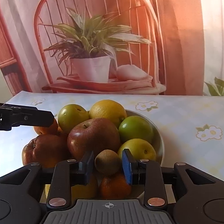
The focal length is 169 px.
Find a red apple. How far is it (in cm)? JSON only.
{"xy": [93, 136], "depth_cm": 18.5}
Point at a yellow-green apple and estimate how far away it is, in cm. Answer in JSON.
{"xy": [137, 150], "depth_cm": 17.2}
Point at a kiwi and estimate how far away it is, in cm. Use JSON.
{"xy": [107, 160], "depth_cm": 14.1}
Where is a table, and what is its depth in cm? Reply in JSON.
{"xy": [205, 114], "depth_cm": 26.1}
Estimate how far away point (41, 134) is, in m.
0.219
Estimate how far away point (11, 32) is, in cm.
51.5
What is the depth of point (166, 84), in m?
0.442
